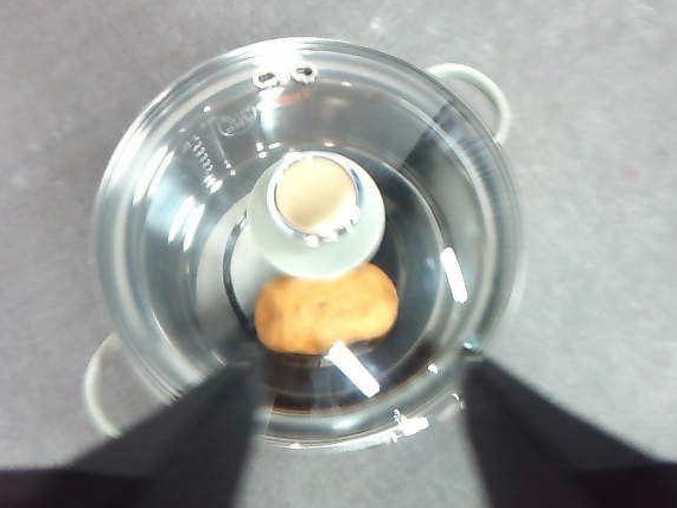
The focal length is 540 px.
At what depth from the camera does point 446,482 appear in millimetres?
412

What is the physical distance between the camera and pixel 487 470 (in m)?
0.11

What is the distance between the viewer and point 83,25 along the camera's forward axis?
49.8 cm

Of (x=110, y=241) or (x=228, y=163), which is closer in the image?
(x=110, y=241)

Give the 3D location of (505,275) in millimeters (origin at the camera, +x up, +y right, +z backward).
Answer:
(-13, 99, -317)

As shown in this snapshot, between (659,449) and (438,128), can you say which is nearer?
(438,128)

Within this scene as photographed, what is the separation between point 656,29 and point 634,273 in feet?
0.82

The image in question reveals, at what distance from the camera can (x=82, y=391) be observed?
0.42 meters

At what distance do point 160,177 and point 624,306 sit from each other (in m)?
0.38

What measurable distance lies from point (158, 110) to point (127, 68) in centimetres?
20.4

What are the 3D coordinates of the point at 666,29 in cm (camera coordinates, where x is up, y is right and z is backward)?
(22.0, 32.1, -51.7)

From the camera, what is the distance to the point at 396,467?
41.3 cm

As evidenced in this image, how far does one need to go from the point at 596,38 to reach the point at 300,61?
0.34 metres

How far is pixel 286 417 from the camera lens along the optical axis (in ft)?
0.96

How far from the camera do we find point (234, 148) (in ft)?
1.15

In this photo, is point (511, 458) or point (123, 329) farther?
point (123, 329)

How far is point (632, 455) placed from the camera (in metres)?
0.08

